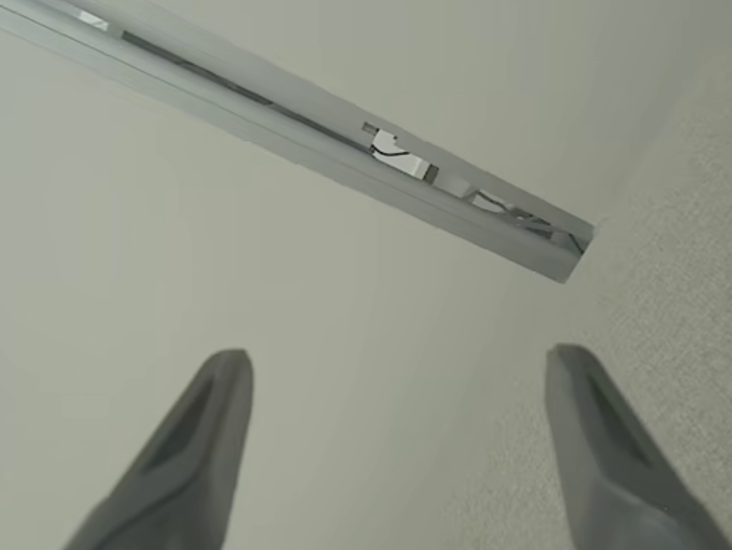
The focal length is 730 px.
What depth would a depth sensor at the camera report for the spot at (457,98) (cm)?

70.2 centimetres

Camera-to-spot at (52,288) range (cm)?

76.2 centimetres

Can you tell how far the spot at (53,381) is from the camera (cm)?

79.8 centimetres

What's the camera depth reading for the spot at (690,369) (cm)?

27.8 centimetres

Tell me the distance between the spot at (52,288) and the spot at (457,98). (Unit: cm)

45.7 centimetres

What's the range from the camera to the spot at (31,338) (cm)?

78.1 centimetres

How far are the spot at (690,369) and the spot at (274,419) from each other (cm)?

59.5 centimetres

